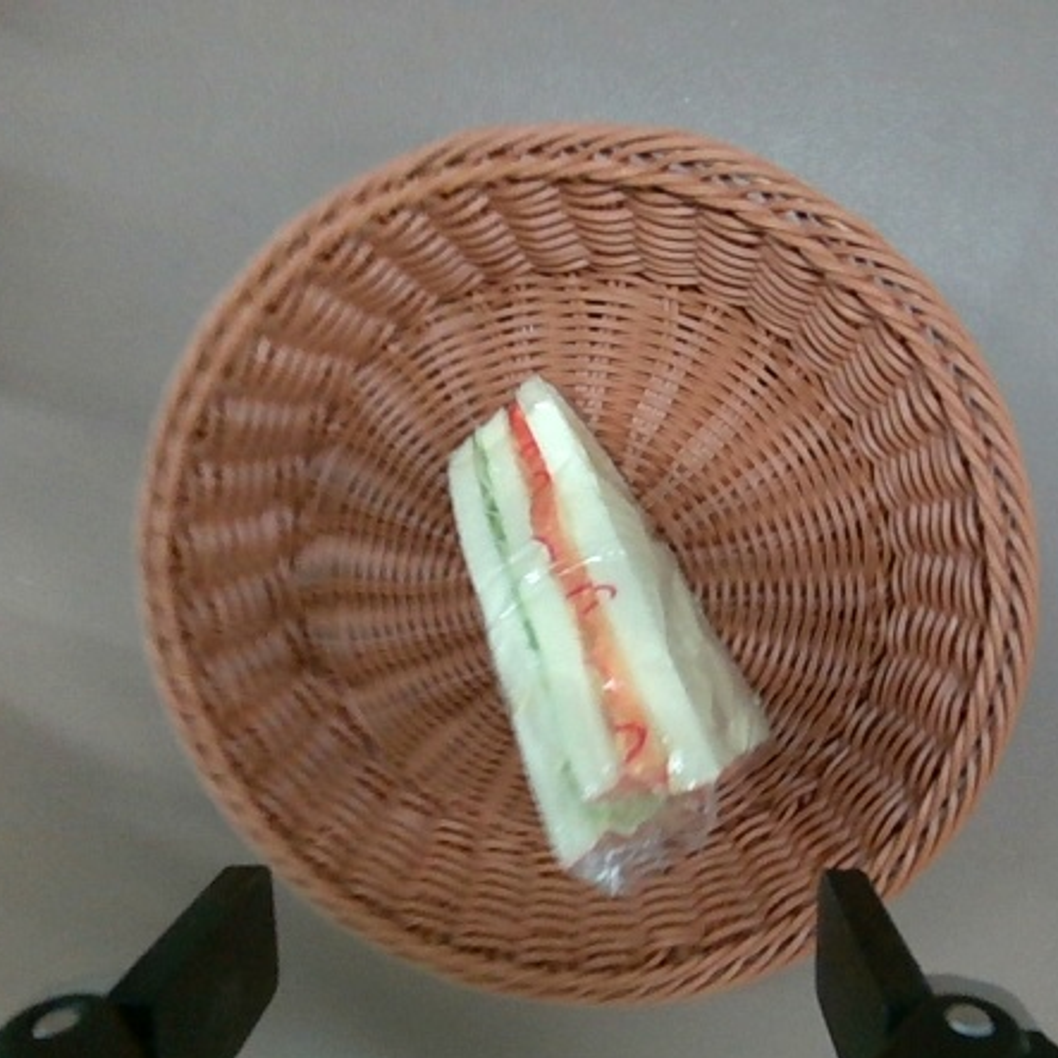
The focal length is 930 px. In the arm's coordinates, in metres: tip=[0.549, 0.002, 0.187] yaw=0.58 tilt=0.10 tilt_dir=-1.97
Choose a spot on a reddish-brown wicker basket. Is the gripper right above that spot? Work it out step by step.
Reddish-brown wicker basket: pixel (789, 395)
Going straight down, the gripper lands at: (599, 716)
Offset right in the picture ≈ 0.058 m
Offset up in the picture ≈ 0.081 m
Picture right, in the arm's axes = (cos(yaw), sin(yaw)) = (cos(0.58), sin(0.58)) = (0.836, 0.548)
Picture up, in the arm's axes = (-sin(yaw), cos(yaw)) = (-0.548, 0.836)
Move = offset right · picture right + offset up · picture up = 0.058 · (0.836, 0.548) + 0.081 · (-0.548, 0.836) = (0.004, 0.100) m
Target = tip + move = (0.549, 0.002) + (0.004, 0.100) = (0.553, 0.102) m
Distance to move = √(0.004² + 0.100²) = 0.100 m
Lined up (within 0.02 m)? 0.100 ≥ 0.02, so no
